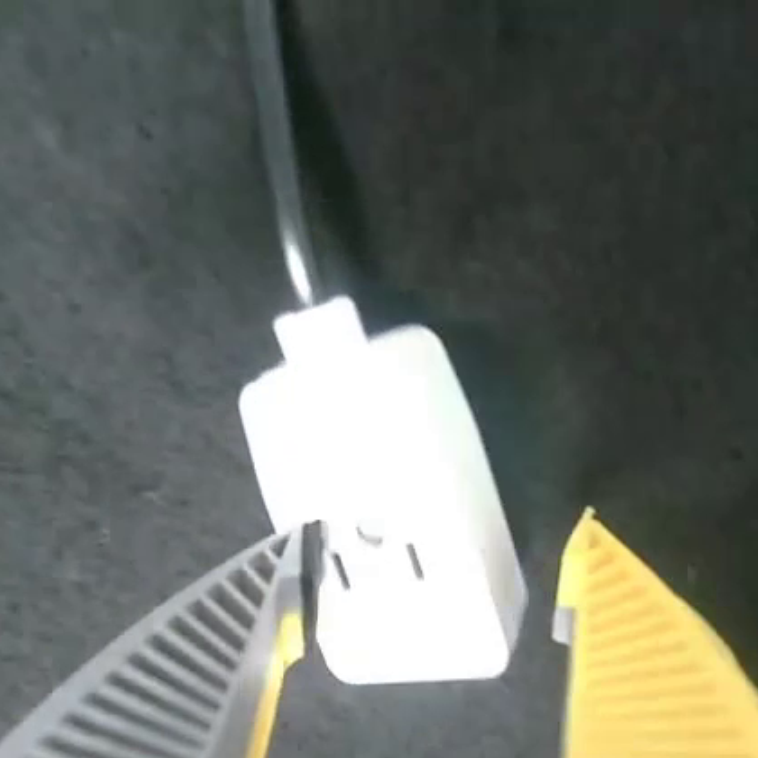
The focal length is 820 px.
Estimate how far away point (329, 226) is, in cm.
12.3
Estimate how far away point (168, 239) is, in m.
0.122
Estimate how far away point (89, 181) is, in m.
0.119
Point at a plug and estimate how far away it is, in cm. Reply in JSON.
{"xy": [363, 441], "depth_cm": 12.2}
